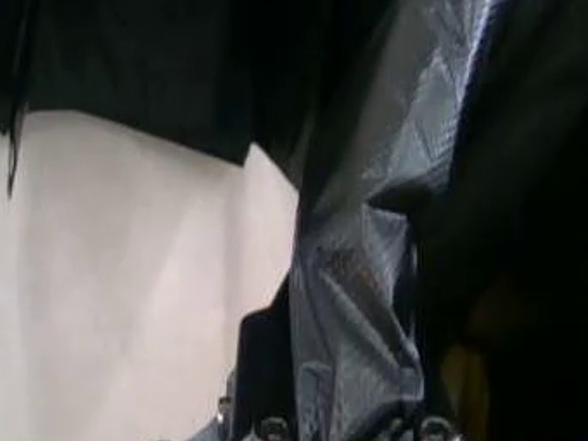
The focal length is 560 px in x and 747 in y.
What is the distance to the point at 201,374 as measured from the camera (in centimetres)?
43.3

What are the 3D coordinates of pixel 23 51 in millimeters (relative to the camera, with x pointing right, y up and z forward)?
(-143, 67, 298)

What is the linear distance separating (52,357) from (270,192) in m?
0.176

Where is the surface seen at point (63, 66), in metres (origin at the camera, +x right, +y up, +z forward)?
(-0.127, 0.063, 0.312)

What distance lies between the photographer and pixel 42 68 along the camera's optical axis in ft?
1.006

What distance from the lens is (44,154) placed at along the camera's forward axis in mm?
336

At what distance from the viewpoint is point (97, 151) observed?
0.351 metres

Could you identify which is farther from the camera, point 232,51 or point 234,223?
point 234,223

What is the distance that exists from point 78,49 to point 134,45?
0.101 ft

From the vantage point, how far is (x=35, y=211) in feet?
1.119

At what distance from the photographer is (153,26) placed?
1.073 ft

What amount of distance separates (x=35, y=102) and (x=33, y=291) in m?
0.095

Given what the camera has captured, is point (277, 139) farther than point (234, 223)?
No

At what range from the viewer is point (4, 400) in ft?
1.185

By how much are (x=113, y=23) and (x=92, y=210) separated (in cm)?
9.2

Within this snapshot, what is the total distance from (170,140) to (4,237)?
0.112 meters

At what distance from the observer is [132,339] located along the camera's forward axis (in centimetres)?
39.7

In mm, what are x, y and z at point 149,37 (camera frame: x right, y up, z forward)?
(-83, 78, 329)

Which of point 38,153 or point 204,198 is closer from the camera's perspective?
point 38,153

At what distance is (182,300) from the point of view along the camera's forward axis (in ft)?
1.339

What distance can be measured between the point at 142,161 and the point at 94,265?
61 mm
